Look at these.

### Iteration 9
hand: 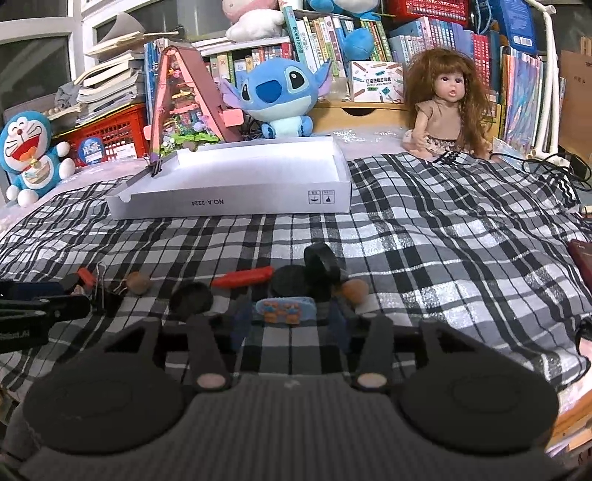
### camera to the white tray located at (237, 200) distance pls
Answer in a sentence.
The z-distance from the camera to the white tray located at (237, 200) is 28.1cm.

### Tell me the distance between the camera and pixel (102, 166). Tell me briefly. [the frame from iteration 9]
From the lens, pixel (102, 166) is about 55.7cm away.

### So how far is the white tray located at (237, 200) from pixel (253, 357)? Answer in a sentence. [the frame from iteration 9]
Measured point to point, the white tray located at (237, 200) and pixel (253, 357) are 17.5cm apart.


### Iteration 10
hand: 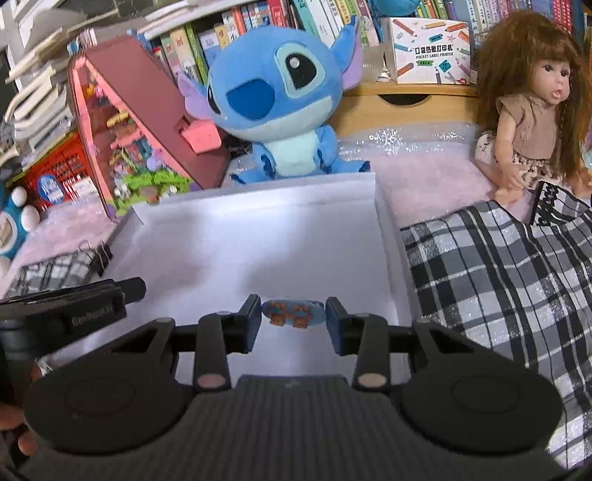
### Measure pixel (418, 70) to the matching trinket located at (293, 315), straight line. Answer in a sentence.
The distance separating pixel (418, 70) and the matching trinket located at (293, 315) is roughly 34.8cm.

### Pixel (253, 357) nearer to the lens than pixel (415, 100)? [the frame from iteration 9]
Yes.

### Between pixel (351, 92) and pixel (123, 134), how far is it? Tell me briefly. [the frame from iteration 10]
The straight-line distance between pixel (123, 134) and pixel (351, 92) is 29.8cm.


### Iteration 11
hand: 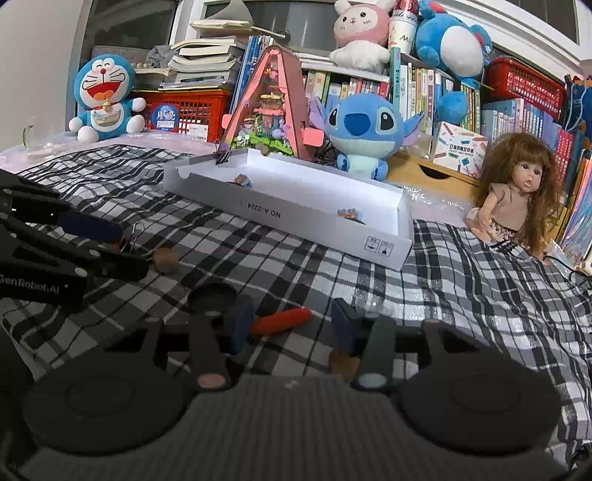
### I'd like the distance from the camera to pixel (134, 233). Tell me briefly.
Pixel (134, 233) appears at a camera distance of 23.2cm.

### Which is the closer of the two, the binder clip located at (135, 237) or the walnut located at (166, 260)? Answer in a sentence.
Out of the binder clip located at (135, 237) and the walnut located at (166, 260), closest to the camera is the walnut.

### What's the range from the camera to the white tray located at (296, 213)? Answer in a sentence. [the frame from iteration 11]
The z-distance from the camera to the white tray located at (296, 213) is 27.2cm.

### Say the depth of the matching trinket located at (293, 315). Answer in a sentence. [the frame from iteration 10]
Seen from the camera, the matching trinket located at (293, 315) lies at a depth of 13.4cm.

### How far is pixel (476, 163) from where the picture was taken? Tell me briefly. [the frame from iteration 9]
From the lens, pixel (476, 163) is about 38.8cm away.

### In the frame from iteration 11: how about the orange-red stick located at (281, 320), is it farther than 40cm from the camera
No.

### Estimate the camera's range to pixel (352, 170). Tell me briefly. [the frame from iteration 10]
The camera's distance to pixel (352, 170) comes out to 27.7cm.

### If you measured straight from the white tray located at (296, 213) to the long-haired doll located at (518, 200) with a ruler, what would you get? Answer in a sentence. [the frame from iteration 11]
distance from the white tray located at (296, 213) to the long-haired doll located at (518, 200) is roughly 44.1cm

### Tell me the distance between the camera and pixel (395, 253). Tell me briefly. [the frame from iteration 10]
The range from the camera to pixel (395, 253) is 19.6cm.

